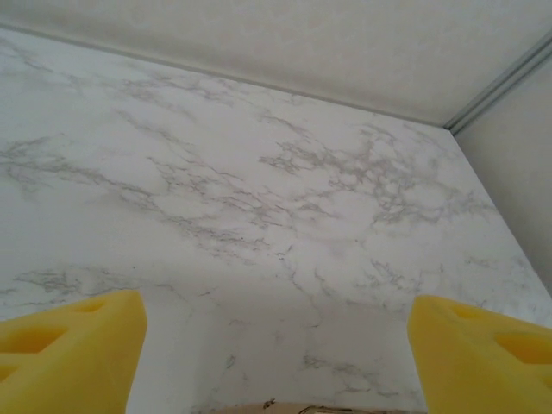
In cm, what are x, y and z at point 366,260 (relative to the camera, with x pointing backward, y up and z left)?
(-47.5, -7.7, -12.8)

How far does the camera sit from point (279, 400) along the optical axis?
32.6cm

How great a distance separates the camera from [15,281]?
0.286 meters

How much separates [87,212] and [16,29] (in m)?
0.293

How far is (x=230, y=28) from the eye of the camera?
516 mm

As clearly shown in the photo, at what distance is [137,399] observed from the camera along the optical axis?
0.278m

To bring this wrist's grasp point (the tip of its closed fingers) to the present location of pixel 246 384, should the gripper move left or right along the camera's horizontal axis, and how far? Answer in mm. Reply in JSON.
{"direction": "left", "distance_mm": 28}

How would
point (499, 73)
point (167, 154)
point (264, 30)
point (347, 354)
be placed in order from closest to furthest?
point (347, 354) < point (167, 154) < point (264, 30) < point (499, 73)

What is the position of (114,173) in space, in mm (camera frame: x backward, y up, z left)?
(-379, 36, 181)

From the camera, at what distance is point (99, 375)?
7.3 centimetres

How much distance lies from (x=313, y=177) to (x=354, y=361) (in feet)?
0.863

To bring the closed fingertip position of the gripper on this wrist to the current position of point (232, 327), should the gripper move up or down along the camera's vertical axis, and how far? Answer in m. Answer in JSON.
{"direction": "down", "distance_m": 0.095}

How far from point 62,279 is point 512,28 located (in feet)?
2.732

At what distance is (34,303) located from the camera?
11.16 inches

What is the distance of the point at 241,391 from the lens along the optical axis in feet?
1.035

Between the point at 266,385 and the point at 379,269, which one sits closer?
the point at 266,385

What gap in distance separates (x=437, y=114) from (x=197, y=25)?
612 mm

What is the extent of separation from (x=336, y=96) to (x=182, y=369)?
58.4 cm

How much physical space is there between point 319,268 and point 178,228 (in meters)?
0.181

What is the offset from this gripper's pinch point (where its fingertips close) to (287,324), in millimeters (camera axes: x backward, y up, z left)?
(-276, -102, -13)

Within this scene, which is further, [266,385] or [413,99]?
[413,99]

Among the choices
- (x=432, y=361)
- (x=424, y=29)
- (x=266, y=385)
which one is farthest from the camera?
(x=424, y=29)

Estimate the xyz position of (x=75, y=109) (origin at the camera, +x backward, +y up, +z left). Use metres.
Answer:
(-0.402, 0.115, 0.240)

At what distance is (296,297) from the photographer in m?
0.395

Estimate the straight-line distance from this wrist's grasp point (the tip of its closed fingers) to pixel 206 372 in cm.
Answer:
25.8

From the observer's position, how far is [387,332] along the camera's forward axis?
42.4cm

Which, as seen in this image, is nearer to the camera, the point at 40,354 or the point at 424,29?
the point at 40,354
